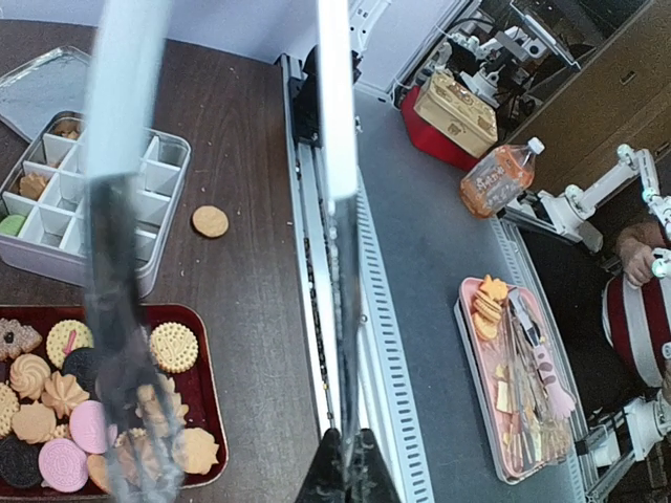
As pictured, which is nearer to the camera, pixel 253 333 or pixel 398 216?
pixel 253 333

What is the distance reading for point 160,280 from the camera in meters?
0.33

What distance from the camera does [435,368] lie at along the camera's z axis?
1.452 feet

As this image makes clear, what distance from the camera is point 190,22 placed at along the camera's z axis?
1.781ft

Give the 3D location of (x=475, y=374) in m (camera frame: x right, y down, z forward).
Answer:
(0.183, 0.157, 0.457)

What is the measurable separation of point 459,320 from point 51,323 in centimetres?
50.9

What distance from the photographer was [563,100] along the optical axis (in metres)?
2.27

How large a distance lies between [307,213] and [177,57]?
401 millimetres

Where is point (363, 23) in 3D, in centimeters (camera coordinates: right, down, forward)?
(2.7, -35.2, 43.9)

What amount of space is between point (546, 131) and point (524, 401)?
9.065ft

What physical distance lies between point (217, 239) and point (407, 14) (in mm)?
635

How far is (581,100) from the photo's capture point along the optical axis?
211.9 centimetres

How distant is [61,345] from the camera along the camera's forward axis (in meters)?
0.24

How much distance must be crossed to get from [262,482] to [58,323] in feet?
0.79

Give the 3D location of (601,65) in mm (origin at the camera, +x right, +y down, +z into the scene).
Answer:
(1948, -1498, 1908)

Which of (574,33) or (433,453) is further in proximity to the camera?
(574,33)

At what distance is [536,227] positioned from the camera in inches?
32.41

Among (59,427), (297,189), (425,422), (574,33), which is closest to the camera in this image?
(59,427)

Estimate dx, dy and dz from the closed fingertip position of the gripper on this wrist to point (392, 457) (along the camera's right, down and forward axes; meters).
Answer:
(0.052, 0.163, 0.256)

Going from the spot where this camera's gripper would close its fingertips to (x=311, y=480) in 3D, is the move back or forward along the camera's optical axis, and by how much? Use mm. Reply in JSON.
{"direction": "back", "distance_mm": 26}

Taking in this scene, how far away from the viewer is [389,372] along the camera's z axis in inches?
16.00

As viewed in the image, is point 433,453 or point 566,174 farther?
point 566,174

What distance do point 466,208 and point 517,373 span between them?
1.202 feet

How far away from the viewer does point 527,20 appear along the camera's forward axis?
20.26 inches

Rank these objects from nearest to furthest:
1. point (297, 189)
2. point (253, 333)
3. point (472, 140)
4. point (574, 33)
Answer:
point (253, 333) < point (297, 189) < point (472, 140) < point (574, 33)

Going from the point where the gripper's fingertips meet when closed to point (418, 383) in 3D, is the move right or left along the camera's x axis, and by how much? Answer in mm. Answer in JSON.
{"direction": "right", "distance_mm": 91}

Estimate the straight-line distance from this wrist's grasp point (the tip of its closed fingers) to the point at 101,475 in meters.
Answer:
0.24
